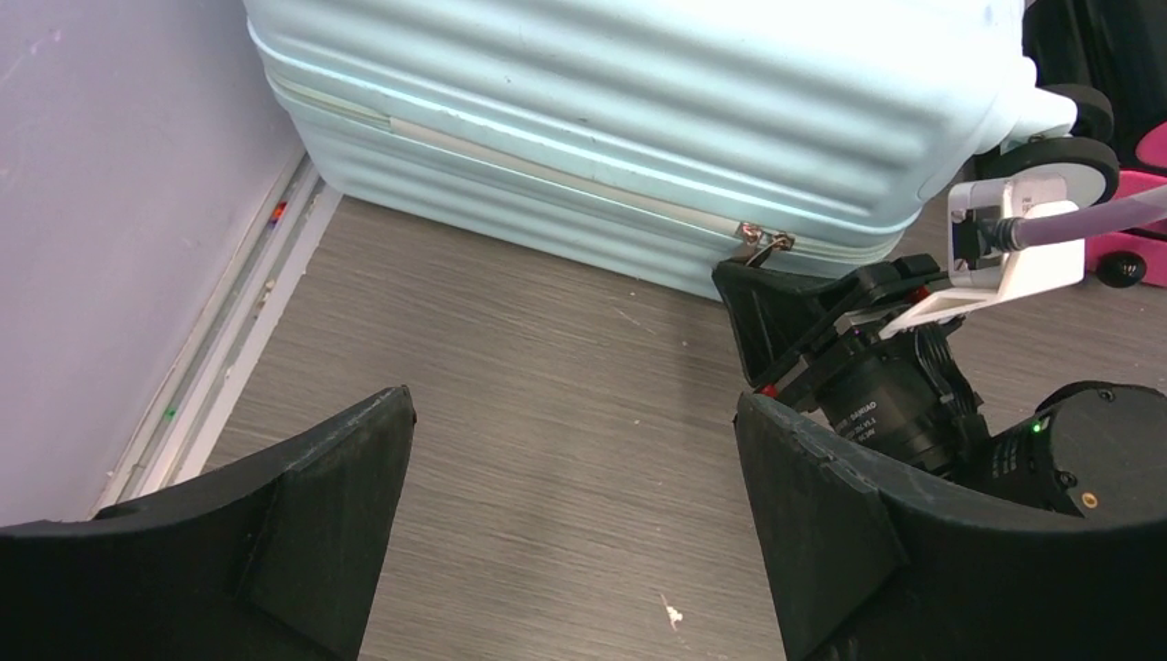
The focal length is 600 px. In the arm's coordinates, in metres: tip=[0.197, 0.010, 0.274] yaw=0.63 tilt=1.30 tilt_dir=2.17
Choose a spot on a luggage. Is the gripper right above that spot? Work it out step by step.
Luggage: pixel (650, 137)
Spot straight below the gripper: (534, 528)
Gap right in the picture ≈ 0.047 m
Gap up in the picture ≈ 0.173 m
Picture right, in the arm's axes = (cos(yaw), sin(yaw)) = (cos(0.63), sin(0.63)) = (0.808, 0.589)
Picture up, in the arm's axes = (-sin(yaw), cos(yaw)) = (-0.589, 0.808)
Move = gap right × picture right + gap up × picture up = 0.047 × (0.808, 0.589) + 0.173 × (-0.589, 0.808) = (-0.064, 0.167) m
Goal = tip + move = (0.197, 0.010) + (-0.064, 0.167) = (0.133, 0.177) m
Length of the move = √((-0.064)² + 0.167²) = 0.179 m
Lined up (within 0.02 m)? 0.179 ≥ 0.02, so no
